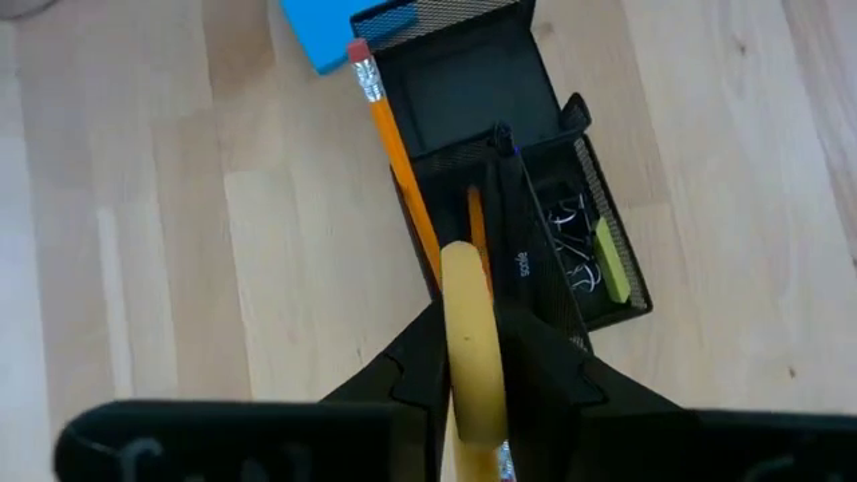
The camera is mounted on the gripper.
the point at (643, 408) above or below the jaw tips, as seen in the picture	below
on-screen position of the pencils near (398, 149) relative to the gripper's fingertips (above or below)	above
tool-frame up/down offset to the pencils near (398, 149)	up 3.3 centimetres
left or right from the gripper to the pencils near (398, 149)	left
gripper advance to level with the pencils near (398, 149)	7.3 centimetres
